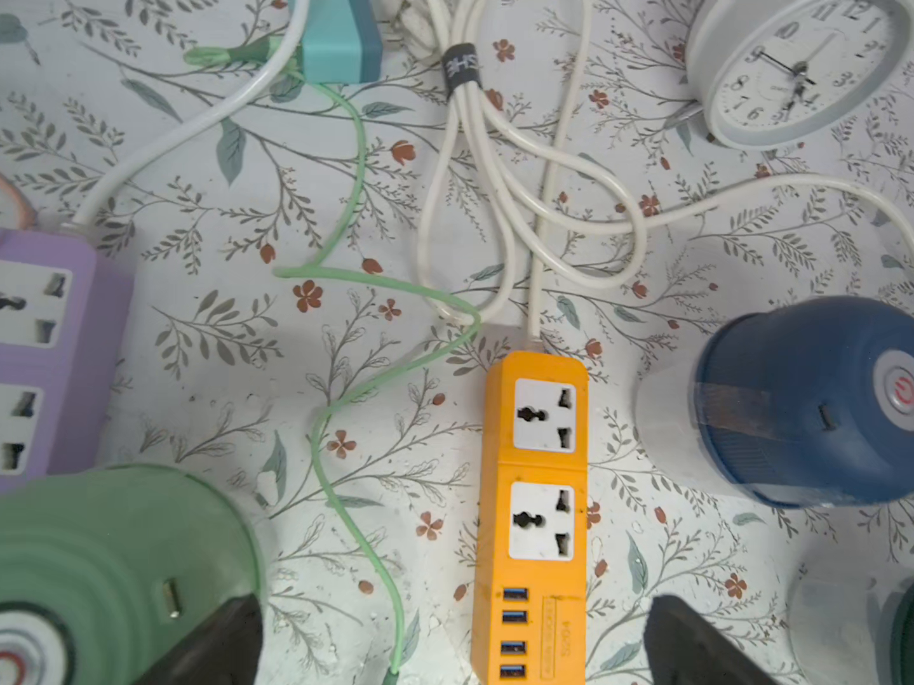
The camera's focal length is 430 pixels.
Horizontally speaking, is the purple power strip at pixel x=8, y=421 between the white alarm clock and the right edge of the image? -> No
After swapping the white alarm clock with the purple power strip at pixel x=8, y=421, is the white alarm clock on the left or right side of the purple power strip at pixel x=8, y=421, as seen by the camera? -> Left
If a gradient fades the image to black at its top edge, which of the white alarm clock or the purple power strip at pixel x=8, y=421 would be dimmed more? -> The white alarm clock
